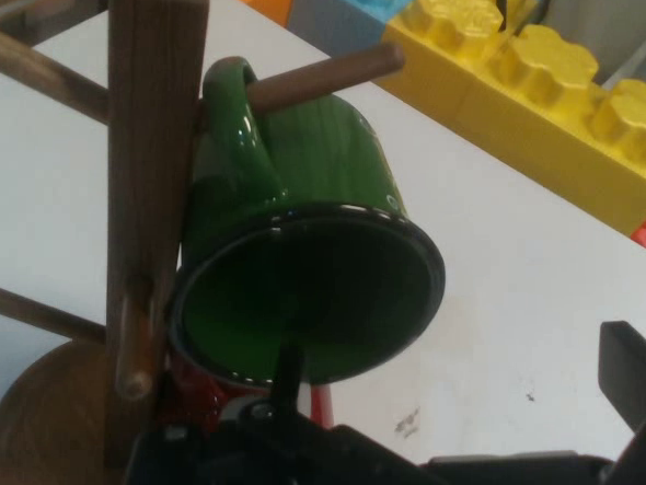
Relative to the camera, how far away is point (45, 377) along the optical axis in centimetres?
37.5

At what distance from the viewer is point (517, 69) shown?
868mm

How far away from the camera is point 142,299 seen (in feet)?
0.709

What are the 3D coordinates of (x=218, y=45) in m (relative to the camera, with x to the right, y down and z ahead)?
(-0.097, -0.184, 0.620)

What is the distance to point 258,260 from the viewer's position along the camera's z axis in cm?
24.6

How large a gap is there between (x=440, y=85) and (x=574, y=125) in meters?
0.182

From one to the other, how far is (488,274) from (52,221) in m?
0.329

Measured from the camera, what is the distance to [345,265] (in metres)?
0.243

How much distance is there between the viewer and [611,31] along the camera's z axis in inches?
35.60

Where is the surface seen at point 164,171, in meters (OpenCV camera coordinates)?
(-0.045, -0.020, 0.191)

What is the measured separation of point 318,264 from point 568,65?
0.744m

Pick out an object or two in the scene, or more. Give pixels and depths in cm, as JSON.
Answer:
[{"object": "green mug", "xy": [311, 262], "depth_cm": 24.7}]

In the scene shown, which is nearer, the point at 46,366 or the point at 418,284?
the point at 418,284

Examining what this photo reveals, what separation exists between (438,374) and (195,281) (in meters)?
0.303

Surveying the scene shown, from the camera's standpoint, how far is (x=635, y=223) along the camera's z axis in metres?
0.863

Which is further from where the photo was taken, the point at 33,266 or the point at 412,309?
the point at 33,266

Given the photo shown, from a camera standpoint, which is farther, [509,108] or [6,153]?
[509,108]

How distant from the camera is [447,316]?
1.628 ft
